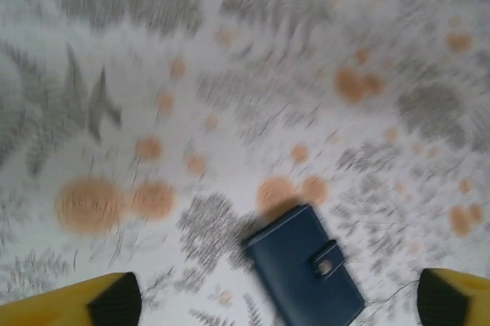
the card holder at (304, 278) camera range ... 266 mm
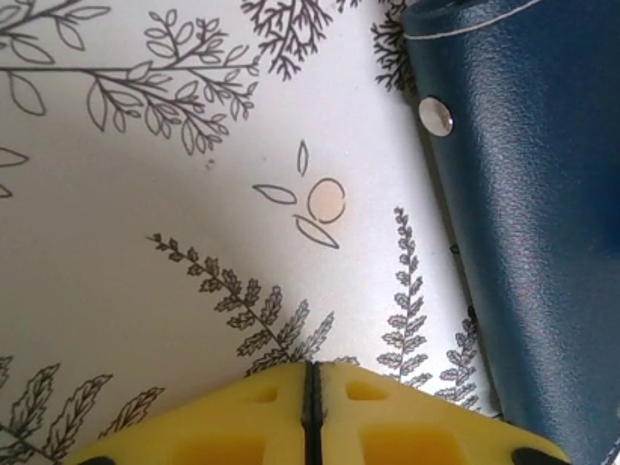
the card holder at (567, 189) camera range ... 102 mm
